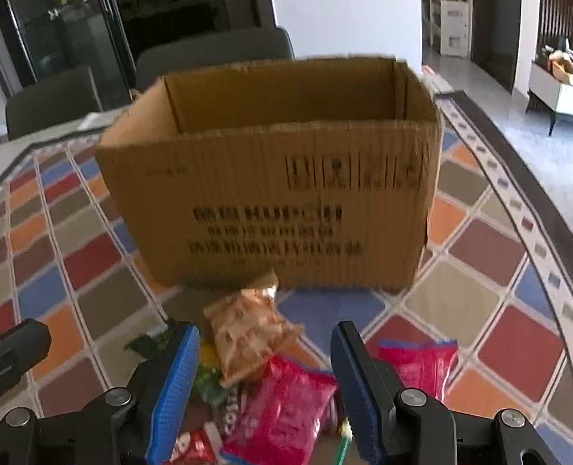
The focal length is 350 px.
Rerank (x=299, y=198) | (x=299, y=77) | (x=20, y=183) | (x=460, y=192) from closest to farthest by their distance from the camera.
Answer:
(x=299, y=198)
(x=299, y=77)
(x=460, y=192)
(x=20, y=183)

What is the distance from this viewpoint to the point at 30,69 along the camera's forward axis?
1.422 m

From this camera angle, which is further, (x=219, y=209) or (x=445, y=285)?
(x=445, y=285)

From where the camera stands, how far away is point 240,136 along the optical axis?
19.5cm

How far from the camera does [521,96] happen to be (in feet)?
6.889

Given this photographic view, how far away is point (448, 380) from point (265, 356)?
13.4cm

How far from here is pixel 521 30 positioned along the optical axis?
6.057 feet

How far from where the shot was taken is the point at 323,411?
0.653 feet

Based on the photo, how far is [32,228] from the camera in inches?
16.64

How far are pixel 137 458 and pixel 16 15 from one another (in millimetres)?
2193

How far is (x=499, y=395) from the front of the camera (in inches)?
7.97

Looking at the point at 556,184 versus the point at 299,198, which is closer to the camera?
the point at 299,198

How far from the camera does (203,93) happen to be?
0.323 m

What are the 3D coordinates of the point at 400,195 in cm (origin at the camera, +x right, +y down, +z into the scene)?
(7.1, -2.3, 21.1)

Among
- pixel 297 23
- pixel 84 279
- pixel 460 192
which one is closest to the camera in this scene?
pixel 84 279

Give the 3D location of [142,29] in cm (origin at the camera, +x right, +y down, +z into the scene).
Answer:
(-140.1, -203.1, 286.6)

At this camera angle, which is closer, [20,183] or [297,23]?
[20,183]

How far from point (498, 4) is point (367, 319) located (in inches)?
136.65

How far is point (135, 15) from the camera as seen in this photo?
2.813 m

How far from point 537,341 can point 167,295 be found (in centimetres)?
32.9

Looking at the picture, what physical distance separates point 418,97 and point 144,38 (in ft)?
11.794

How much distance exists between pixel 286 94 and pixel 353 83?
0.210ft

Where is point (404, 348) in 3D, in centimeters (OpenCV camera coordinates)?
(8.3, 8.0, 22.6)
